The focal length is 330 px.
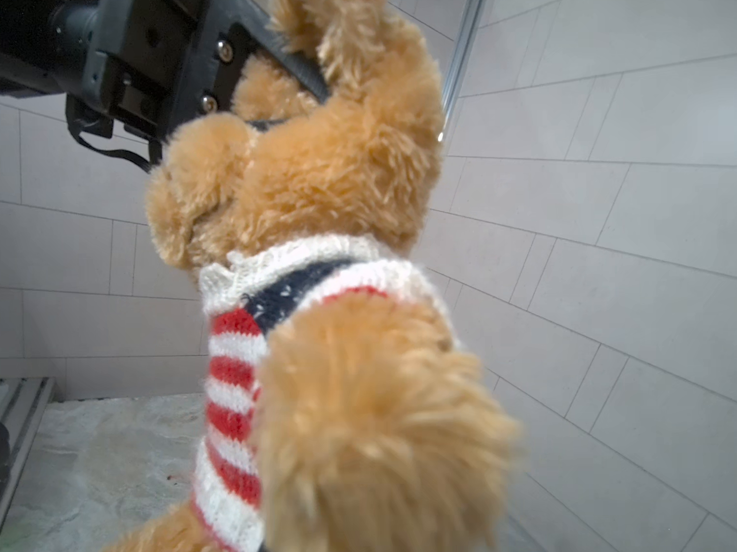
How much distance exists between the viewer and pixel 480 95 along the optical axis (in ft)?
2.59

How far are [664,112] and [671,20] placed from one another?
11.9cm

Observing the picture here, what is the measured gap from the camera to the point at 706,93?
1.684 ft

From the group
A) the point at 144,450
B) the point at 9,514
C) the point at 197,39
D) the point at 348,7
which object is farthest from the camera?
the point at 144,450

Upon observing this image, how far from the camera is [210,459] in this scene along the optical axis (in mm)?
94

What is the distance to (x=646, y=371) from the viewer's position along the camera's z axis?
518 mm

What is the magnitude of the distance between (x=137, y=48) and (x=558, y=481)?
0.74 meters

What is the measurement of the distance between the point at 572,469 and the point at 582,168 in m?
0.47

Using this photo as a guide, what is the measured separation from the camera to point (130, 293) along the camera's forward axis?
0.58m

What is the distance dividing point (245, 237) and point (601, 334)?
618 mm

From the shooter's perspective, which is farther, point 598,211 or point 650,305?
point 598,211

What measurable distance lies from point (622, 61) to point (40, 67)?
0.74 meters

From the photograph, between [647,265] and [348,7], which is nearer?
[348,7]

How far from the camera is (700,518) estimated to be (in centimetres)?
45.7

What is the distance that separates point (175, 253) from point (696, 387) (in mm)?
630

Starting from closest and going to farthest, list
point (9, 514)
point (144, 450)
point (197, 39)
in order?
point (197, 39) < point (9, 514) < point (144, 450)

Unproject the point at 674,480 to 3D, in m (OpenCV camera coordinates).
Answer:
(0.405, 0.259, 0.480)

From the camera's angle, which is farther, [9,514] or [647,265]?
[647,265]

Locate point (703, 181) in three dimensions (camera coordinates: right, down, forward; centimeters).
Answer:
(43.1, -11.3, 50.3)

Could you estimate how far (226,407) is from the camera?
0.298 feet

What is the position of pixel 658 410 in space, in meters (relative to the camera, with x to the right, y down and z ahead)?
(0.398, 0.178, 0.502)

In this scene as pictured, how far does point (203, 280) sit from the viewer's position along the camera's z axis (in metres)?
0.11

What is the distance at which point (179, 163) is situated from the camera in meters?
0.11
